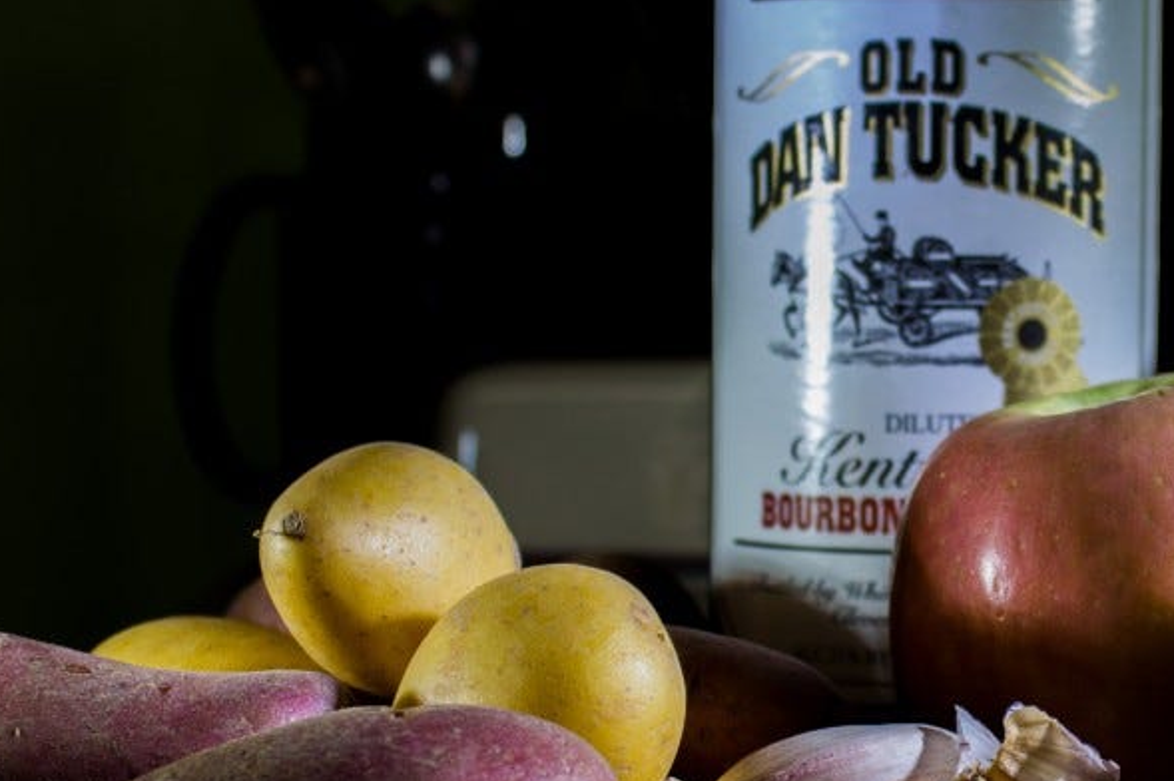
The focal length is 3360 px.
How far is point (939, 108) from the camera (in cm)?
63.1
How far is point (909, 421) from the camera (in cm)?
63.2
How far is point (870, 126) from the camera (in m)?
0.633
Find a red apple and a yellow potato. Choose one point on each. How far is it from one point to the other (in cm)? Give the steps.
Red apple: pixel (1143, 574), depth ~ 53.5 cm
Yellow potato: pixel (563, 664), depth ~ 50.1 cm
Gap across the image ~ 8.9 cm
Depth gap = 53.5 - 50.1 = 3.4 cm
Straight-line distance = sqrt(gap across the image**2 + depth gap**2) = sqrt(8.9**2 + 3.4**2) = 9.5 cm
